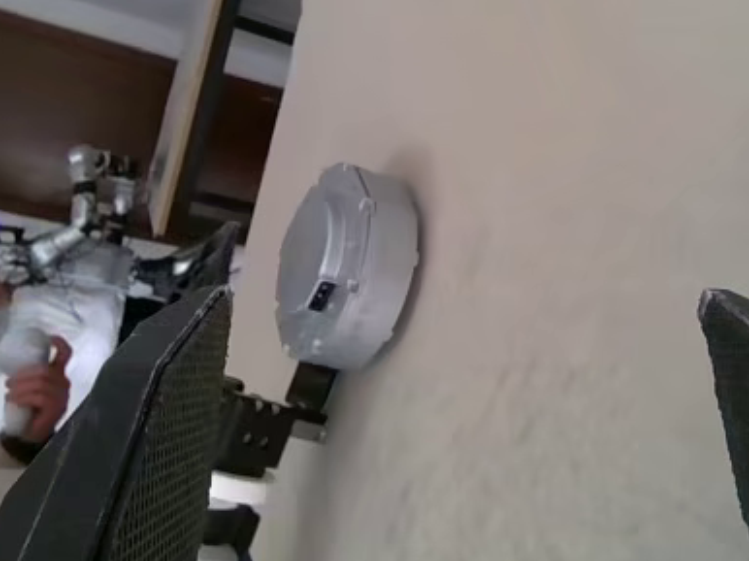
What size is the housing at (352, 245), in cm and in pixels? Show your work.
Real size ≈ 9.0 cm
Edge pixels: (317, 363), (374, 173)
Size in pixels = √((374 − 317)² + (363 − 173)²) = 198 px
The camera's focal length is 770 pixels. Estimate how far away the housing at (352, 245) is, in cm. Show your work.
Depth = focal length × real size / size in pixels = 770 × 9.0 / 198 = 35.0 cm
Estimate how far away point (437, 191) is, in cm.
33.0
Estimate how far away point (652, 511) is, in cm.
17.3
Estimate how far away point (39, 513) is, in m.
0.065
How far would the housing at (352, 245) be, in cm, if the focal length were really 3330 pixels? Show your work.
Depth = focal length × real size / size in pixels = 3330 × 9.0 / 198 = 151.4 cm
